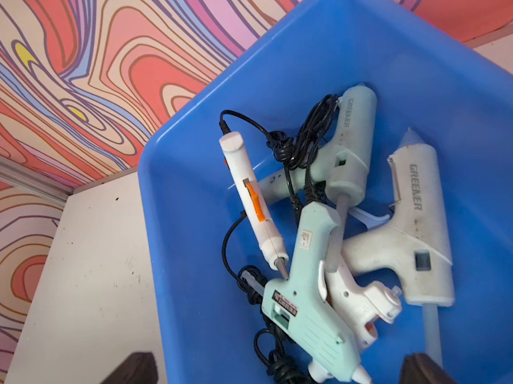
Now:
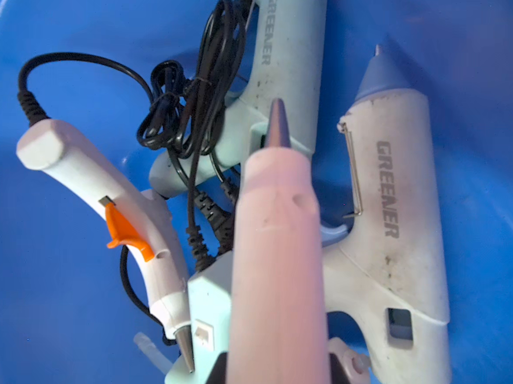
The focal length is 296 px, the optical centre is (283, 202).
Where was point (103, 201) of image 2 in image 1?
[245, 181]
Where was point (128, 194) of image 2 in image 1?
[255, 183]
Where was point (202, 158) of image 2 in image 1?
[301, 172]
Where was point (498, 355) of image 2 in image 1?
[486, 297]
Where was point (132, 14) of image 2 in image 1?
[270, 103]
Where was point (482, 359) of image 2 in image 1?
[477, 301]
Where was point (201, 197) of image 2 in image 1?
[294, 200]
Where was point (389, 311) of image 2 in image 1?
[415, 254]
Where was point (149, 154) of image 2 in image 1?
hidden
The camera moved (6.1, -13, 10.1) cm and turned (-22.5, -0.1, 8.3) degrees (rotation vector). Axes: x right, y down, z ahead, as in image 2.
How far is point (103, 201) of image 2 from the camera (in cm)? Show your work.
Match in image 1: (245, 181)
Lens distortion: small
Corrected for the turn = (245, 181) rotated by (22.5, 0.1, -8.3) degrees = (229, 61)
Disparity in y = 61 - 201 = -140 px
Pixels from centre = 61 - 202 = -141 px
Depth = (focal length * move down - pixels from centre * move ahead) / disparity = (296 * (-13) - (-141) * 10.1) / (-140) = (-3848 - (-1424.1)) / (-140) = -2423.9 / (-140) = 17.3 cm
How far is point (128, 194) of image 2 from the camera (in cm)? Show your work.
Match in image 1: (255, 183)
Lens distortion: small
Corrected for the turn = (255, 183) rotated by (22.5, 0.1, -8.3) degrees = (241, 62)
Disparity in y = 62 - 194 = -132 px
Pixels from centre = 62 - 202 = -140 px
Depth = (focal length * move down - pixels from centre * move ahead) / disparity = (296 * (-13) - (-140) * 10.1) / (-132) = (-3848 - (-1414)) / (-132) = -2434 / (-132) = 18.4 cm
